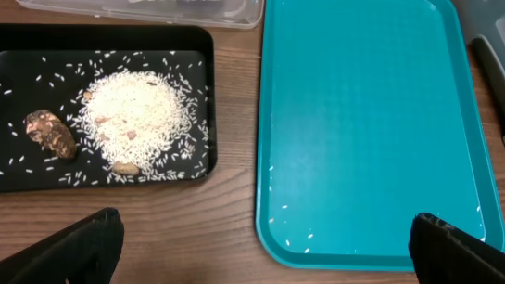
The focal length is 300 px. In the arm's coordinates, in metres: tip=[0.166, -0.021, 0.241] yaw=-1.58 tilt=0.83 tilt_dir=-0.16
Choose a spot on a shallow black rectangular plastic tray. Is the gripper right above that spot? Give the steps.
Shallow black rectangular plastic tray: at (10, 46)
Spot straight below the gripper: (228, 230)
Gap right in the picture ≈ -0.266 m
Gap up in the picture ≈ 0.197 m
Picture right, in the arm's axes = (cos(yaw), sin(yaw)) = (cos(-1.58), sin(-1.58)) = (-0.009, -1.000)
Picture up, in the arm's axes = (-sin(yaw), cos(yaw)) = (1.000, -0.009)
Move = gap right × picture right + gap up × picture up = -0.266 × (-0.009, -1.000) + 0.197 × (1.000, -0.009) = (0.199, 0.264) m
Target = tip + move = (0.166, -0.021) + (0.199, 0.264) = (0.365, 0.243) m
Distance to move = √(0.199² + 0.264²) = 0.331 m
Lined up (within 0.02 m)? 0.331 ≥ 0.02, so no
